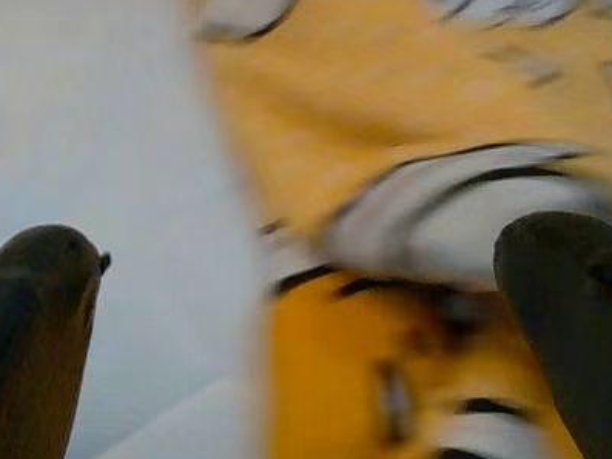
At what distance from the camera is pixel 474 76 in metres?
0.279

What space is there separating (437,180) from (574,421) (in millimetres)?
139

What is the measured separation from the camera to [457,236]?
0.202 m

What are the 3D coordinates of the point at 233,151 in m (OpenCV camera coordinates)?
(-0.042, -0.044, 0.351)

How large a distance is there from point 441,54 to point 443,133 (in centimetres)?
5.0

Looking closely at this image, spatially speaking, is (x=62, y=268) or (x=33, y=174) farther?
(x=33, y=174)

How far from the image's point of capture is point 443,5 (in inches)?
19.98

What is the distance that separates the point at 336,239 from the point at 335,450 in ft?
0.265

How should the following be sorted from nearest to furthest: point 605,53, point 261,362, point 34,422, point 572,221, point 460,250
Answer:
point 34,422, point 572,221, point 460,250, point 261,362, point 605,53

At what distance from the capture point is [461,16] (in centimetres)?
49.2

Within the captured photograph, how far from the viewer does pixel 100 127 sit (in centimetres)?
36.2

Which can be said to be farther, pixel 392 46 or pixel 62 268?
pixel 392 46

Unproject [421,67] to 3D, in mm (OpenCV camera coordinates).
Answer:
(53, -76, 293)

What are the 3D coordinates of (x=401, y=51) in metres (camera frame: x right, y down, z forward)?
(0.046, -0.086, 0.303)

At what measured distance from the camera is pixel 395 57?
30.3 centimetres

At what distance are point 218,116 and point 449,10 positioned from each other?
234mm

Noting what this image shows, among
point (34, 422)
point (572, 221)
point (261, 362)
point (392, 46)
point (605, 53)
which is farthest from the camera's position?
point (605, 53)

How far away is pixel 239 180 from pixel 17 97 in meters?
0.168

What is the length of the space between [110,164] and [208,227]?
77 millimetres

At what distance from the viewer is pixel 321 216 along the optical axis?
0.270 meters

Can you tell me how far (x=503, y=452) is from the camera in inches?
7.33

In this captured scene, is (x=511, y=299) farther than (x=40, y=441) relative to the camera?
Yes

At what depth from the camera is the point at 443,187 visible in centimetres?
21.7
